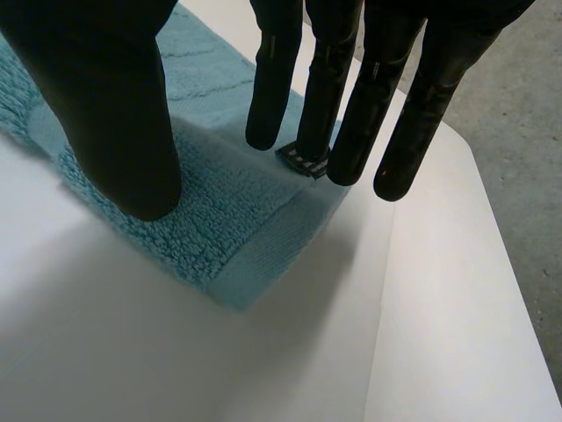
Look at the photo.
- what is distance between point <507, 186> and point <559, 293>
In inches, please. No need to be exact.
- About 10 inches.
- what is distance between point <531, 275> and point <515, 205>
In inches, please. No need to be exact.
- About 7 inches.
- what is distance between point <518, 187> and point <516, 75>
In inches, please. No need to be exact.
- About 8 inches.
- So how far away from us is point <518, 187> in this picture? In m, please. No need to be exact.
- I'd say 0.63 metres.
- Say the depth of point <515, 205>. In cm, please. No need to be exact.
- 65 centimetres or so.
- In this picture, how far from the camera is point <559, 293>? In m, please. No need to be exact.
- It's roughly 0.69 metres from the lens.
